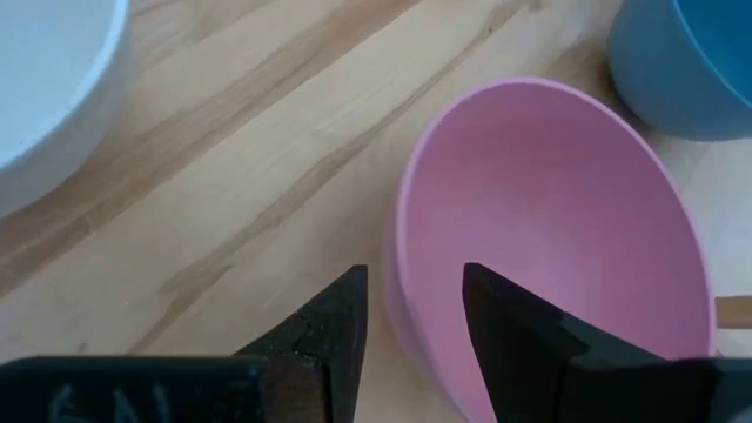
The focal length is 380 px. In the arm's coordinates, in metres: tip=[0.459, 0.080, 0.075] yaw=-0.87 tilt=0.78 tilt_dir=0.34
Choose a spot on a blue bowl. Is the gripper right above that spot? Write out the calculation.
Blue bowl: pixel (679, 41)
Going straight down, the gripper lands at: (404, 281)
Offset right in the picture ≈ 0.173 m
Offset up in the picture ≈ 0.150 m
Picture right, in the arm's axes = (cos(yaw), sin(yaw)) = (cos(-0.87), sin(-0.87)) = (0.645, -0.764)
Picture up, in the arm's axes = (-sin(yaw), cos(yaw)) = (0.764, 0.645)
Move = offset right · picture right + offset up · picture up = 0.173 · (0.645, -0.764) + 0.150 · (0.764, 0.645) = (0.226, -0.035) m
Target = tip + move = (0.459, 0.080) + (0.226, -0.035) = (0.685, 0.045) m
Distance to move = √(0.226² + (-0.035)²) = 0.229 m
Lined up (within 0.02 m)? 0.229 ≥ 0.02, so no
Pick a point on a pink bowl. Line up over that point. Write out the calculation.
Pink bowl: pixel (538, 197)
Going straight down, the gripper lands at: (404, 281)
Offset right in the picture ≈ 0.095 m
Offset up in the picture ≈ 0.057 m
Picture right, in the arm's axes = (cos(yaw), sin(yaw)) = (cos(-0.87), sin(-0.87)) = (0.645, -0.764)
Picture up, in the arm's axes = (-sin(yaw), cos(yaw)) = (0.764, 0.645)
Move = offset right · picture right + offset up · picture up = 0.095 · (0.645, -0.764) + 0.057 · (0.764, 0.645) = (0.105, -0.036) m
Target = tip + move = (0.459, 0.080) + (0.105, -0.036) = (0.564, 0.044) m
Distance to move = √(0.105² + (-0.036)²) = 0.111 m
Lined up already (within 0.02 m)? 0.111 ≥ 0.02, so no
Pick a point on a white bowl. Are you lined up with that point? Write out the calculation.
White bowl: pixel (79, 54)
Going straight down, the gripper lands at: (404, 281)
Offset right in the picture ≈ -0.112 m
Offset up in the picture ≈ 0.079 m
Picture right, in the arm's axes = (cos(yaw), sin(yaw)) = (cos(-0.87), sin(-0.87)) = (0.645, -0.764)
Picture up, in the arm's axes = (-sin(yaw), cos(yaw)) = (0.764, 0.645)
Move = offset right · picture right + offset up · picture up = -0.112 · (0.645, -0.764) + 0.079 · (0.764, 0.645) = (-0.012, 0.137) m
Target = tip + move = (0.459, 0.080) + (-0.012, 0.137) = (0.447, 0.217) m
Distance to move = √((-0.012)² + 0.137²) = 0.138 m
Lined up (within 0.02 m)? 0.138 ≥ 0.02, so no
